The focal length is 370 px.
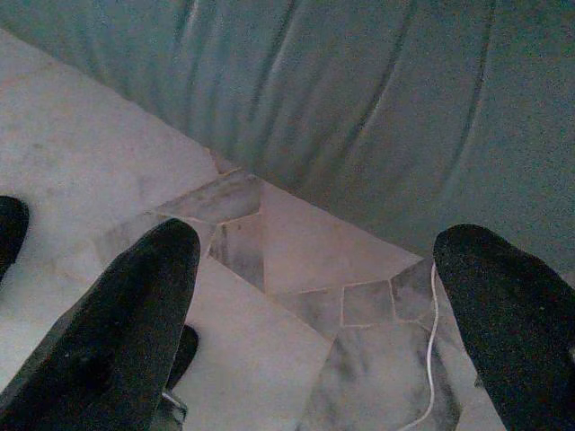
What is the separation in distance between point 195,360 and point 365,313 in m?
0.33

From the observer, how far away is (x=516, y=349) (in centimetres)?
7.0

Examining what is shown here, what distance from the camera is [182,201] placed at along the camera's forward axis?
2.124 ft

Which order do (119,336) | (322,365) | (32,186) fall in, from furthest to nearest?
(322,365) → (32,186) → (119,336)

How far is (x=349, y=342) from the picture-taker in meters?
0.71

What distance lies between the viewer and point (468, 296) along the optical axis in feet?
0.28

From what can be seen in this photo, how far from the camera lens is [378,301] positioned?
28.46 inches

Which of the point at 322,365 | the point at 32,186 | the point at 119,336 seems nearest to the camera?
the point at 119,336

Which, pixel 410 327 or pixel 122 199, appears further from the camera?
pixel 410 327

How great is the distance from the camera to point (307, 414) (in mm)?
683

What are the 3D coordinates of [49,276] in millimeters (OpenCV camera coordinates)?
(-408, 110, 620)

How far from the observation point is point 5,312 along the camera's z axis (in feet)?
1.98

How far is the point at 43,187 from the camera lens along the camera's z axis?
23.68 inches

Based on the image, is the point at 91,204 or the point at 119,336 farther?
the point at 91,204

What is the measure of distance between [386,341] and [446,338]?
0.14 metres

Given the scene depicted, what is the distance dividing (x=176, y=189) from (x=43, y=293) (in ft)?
0.94

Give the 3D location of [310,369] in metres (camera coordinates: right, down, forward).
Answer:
(0.043, 0.299, 0.688)

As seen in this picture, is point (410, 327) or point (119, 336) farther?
point (410, 327)

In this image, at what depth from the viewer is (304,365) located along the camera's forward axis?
2.246 ft

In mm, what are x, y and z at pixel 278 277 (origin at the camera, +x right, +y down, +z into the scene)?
(-16, 123, 679)

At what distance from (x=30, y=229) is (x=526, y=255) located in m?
0.71

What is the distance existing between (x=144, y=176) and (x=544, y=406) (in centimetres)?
65.1
